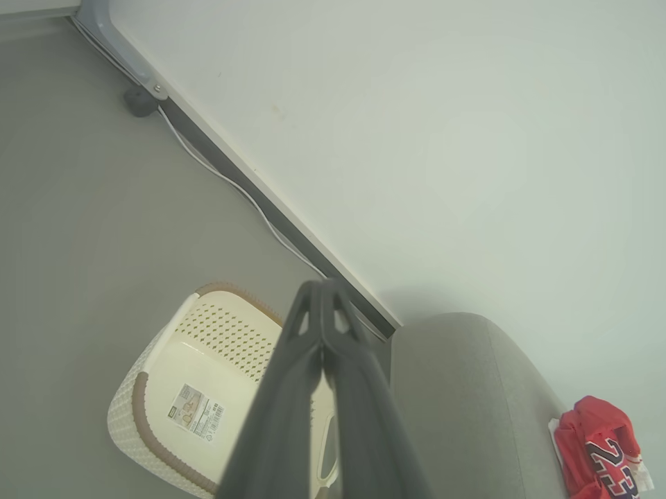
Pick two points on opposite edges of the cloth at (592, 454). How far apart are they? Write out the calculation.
Actual size: about 12.4 cm
Opposite edges: (562, 465), (634, 439)
Apparent size = sqrt((634 - 562)^2 + (465 - 439)^2) = 77 px
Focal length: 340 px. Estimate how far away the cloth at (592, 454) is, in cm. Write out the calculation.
Depth = focal length * actual size / apparent size = 340 * 12.4 / 77 = 54.8 cm
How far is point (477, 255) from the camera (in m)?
0.858
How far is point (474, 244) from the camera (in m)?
0.839
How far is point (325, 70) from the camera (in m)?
0.667
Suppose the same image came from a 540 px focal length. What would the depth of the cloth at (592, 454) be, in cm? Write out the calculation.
Depth = focal length * actual size / apparent size = 540 * 12.4 / 77 = 87.0 cm
